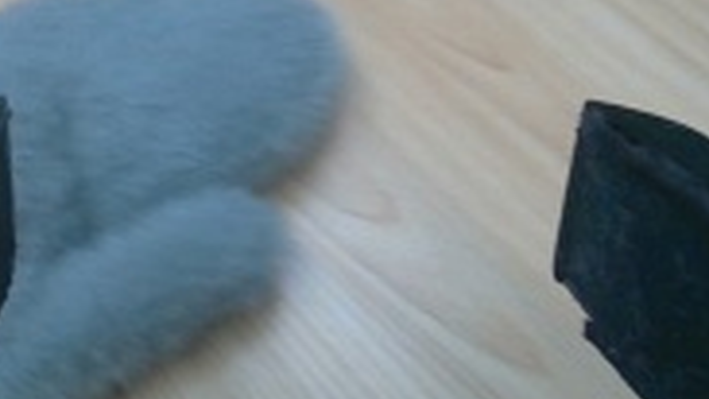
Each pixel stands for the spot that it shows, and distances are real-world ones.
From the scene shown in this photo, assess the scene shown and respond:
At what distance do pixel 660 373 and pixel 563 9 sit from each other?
20.6 cm

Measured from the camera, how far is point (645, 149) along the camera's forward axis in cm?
9.2

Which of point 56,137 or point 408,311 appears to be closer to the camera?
point 56,137

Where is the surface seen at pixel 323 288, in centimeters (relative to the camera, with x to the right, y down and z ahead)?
(-0.9, 2.2, 21.3)

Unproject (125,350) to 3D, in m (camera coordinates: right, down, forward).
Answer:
(-0.049, 0.032, 0.176)

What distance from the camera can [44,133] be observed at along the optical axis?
0.189 metres

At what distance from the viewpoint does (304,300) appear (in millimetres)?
211

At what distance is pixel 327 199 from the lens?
0.744 feet

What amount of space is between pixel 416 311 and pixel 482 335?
1.6cm

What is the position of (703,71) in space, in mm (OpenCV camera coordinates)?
(103, -39, 272)

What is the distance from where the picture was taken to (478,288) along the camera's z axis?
0.220 metres

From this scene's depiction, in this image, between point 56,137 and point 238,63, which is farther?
point 238,63

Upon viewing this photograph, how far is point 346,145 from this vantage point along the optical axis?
0.780ft

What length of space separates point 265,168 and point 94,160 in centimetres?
4.2

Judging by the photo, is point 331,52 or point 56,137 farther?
point 331,52

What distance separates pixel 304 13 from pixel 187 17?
3.1 centimetres

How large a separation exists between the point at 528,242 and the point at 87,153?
4.53 inches

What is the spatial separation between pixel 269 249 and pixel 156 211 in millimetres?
27

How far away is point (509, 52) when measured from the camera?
26.5 cm

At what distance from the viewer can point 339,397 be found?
0.200 m

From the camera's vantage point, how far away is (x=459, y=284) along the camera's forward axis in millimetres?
220
